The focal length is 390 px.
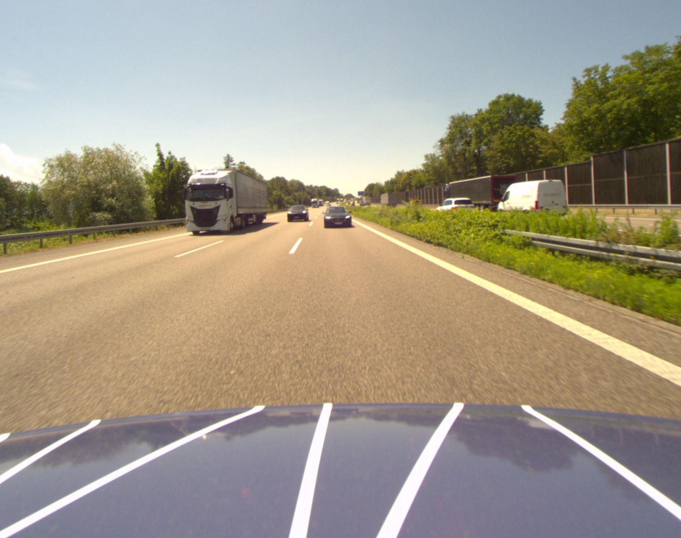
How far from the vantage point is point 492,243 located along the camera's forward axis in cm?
1138

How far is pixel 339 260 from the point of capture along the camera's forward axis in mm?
11673

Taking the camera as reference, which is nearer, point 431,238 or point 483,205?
point 431,238

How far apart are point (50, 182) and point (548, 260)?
30.5 m

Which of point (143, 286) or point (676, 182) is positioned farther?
point (676, 182)

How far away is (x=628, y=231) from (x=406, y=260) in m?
5.07

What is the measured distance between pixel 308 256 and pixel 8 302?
7502mm

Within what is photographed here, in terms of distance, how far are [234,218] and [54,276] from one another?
588 inches

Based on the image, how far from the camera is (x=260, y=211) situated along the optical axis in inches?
1332

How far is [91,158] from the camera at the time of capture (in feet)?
89.9

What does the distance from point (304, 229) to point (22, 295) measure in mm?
18429

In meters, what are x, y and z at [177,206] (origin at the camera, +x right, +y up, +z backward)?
(-16.93, 6.51, -38.58)

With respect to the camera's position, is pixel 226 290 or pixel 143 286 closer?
pixel 226 290

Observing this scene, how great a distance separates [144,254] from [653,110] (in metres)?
37.5

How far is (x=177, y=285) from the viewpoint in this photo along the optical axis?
329 inches

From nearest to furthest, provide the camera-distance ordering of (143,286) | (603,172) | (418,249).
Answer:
(143,286)
(418,249)
(603,172)

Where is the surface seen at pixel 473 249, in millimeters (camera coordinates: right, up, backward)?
(3703, 609, -11069)

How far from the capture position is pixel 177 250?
595 inches

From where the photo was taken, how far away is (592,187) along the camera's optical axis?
2063 cm

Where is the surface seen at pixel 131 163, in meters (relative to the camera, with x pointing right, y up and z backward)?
(-16.46, 8.25, -28.76)

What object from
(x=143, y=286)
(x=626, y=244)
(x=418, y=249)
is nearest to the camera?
(x=626, y=244)

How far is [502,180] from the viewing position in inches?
1434

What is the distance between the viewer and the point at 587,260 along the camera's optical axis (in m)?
7.83
